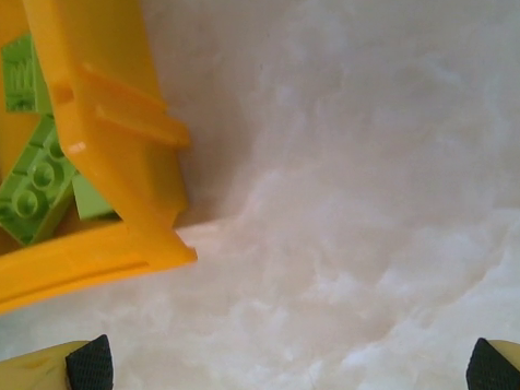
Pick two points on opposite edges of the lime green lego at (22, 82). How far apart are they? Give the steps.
Actual size ≈ 3.2 cm
Edge pixels: (11, 43), (30, 111)
Size in pixels = √((30 − 11)² + (111 − 43)²) = 71 px
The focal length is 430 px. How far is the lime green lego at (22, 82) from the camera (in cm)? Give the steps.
Distance from the camera = focal length × actual size ÷ size in pixels = 430 × 3.2 ÷ 71 = 19.4 cm
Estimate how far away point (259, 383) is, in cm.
18.6
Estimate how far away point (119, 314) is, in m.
0.21
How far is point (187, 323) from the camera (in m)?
0.20
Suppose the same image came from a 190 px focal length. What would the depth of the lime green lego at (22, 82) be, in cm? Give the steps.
Distance from the camera = focal length × actual size ÷ size in pixels = 190 × 3.2 ÷ 71 = 8.6 cm
